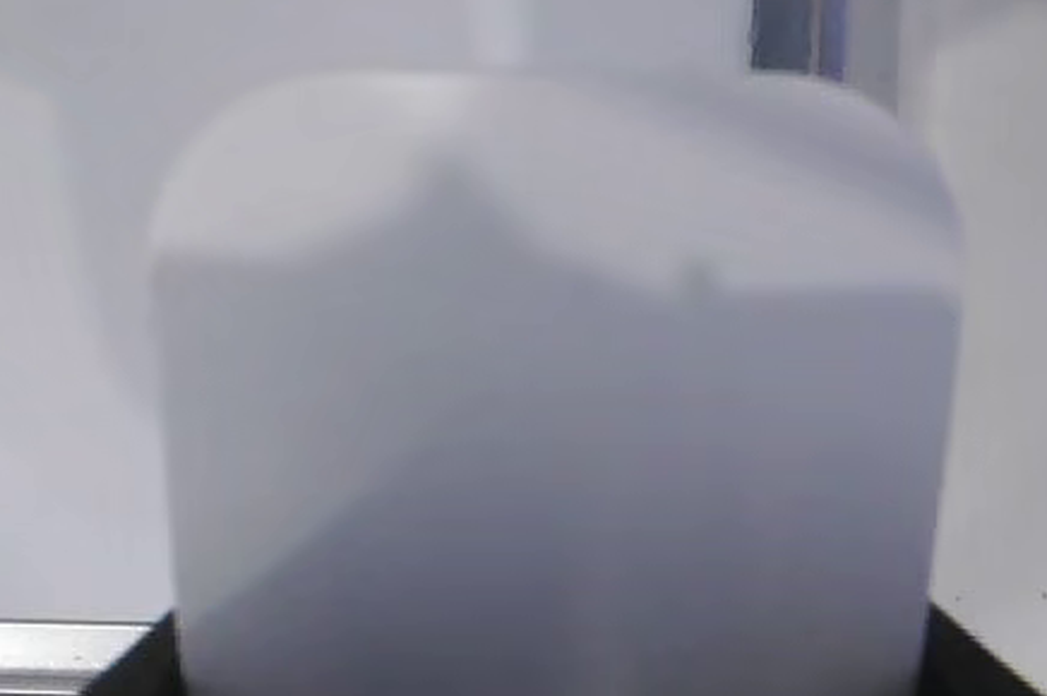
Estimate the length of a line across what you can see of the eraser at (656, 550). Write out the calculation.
True span ~ 6.2 cm
Opposite edges: (176, 550), (928, 550)
Apparent span = 928 - 176 = 752 px
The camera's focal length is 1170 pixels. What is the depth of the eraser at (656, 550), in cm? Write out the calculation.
Depth = focal length * true span / apparent span = 1170 * 6.2 / 752 = 9.6 cm
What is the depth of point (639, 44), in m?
0.236
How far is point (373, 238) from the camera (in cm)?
9.0
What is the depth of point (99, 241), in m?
0.250
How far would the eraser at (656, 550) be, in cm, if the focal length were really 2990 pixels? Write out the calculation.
Depth = focal length * true span / apparent span = 2990 * 6.2 / 752 = 24.7 cm
